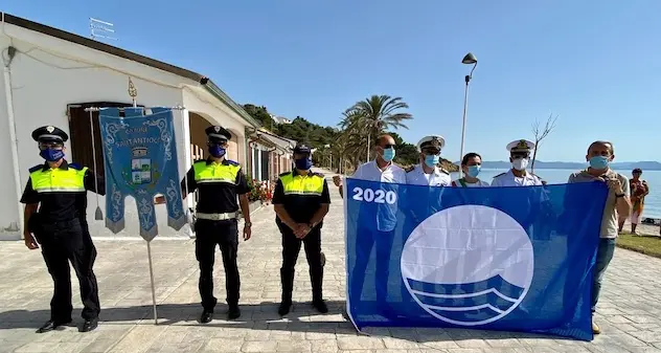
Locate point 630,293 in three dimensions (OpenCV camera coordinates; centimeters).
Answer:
(404, 158, 449)

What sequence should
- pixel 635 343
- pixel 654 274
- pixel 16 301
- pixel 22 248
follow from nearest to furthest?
pixel 635 343, pixel 16 301, pixel 654 274, pixel 22 248

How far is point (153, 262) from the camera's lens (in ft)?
18.4

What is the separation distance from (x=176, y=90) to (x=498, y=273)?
667 centimetres

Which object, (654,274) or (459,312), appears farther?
(654,274)

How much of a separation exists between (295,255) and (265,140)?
42.1ft

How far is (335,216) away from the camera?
11.4 metres

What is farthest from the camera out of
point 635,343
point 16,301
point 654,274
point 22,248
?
point 22,248

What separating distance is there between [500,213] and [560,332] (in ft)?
4.22

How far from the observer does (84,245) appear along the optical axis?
11.1 feet

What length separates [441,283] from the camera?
330 centimetres

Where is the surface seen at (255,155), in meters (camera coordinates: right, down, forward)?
(-3.43, -0.96, 15.24)

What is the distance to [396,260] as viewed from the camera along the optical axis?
3332mm

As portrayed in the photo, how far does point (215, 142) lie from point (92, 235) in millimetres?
5709

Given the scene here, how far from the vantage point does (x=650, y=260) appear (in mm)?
6340

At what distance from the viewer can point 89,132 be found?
6.75m

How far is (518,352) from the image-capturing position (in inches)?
117

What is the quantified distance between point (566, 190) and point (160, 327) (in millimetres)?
4269

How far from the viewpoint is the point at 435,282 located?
10.8 feet

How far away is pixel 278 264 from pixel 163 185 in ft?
8.83

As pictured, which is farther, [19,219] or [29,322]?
[19,219]

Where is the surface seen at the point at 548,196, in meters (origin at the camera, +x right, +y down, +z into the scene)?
(2.12, 0.19, 3.24)

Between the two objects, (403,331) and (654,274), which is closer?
(403,331)
